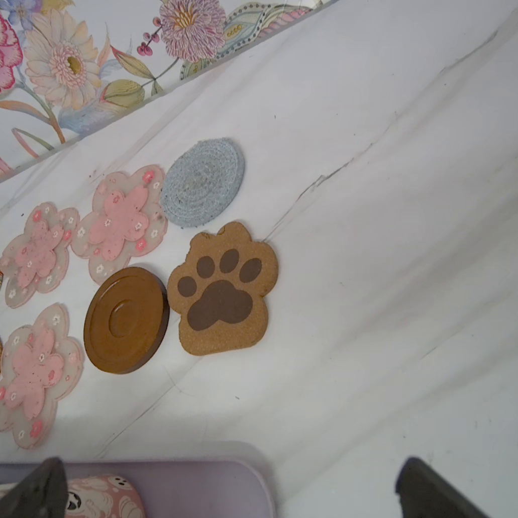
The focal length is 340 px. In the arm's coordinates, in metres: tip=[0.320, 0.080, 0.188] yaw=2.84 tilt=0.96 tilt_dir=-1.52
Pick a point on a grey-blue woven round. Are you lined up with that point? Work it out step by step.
Grey-blue woven round: at (202, 181)
Going straight down, the gripper lands at: (334, 456)
Gap right in the picture ≈ -0.109 m
Gap up in the picture ≈ 0.262 m
Picture right, in the arm's axes = (cos(yaw), sin(yaw)) = (cos(2.84), sin(2.84)) = (-0.955, 0.297)
Picture up, in the arm's axes = (-sin(yaw), cos(yaw)) = (-0.297, -0.955)
Move = gap right * picture right + gap up * picture up = -0.109 * (-0.955, 0.297) + 0.262 * (-0.297, -0.955) = (0.026, -0.283) m
New position = tip + move = (0.320, 0.080) + (0.026, -0.283) = (0.346, -0.203) m
Distance to move = sqrt(0.026^2 + (-0.283)^2) = 0.284 m
Lined up (within 0.02 m)? 0.284 >= 0.02, so no
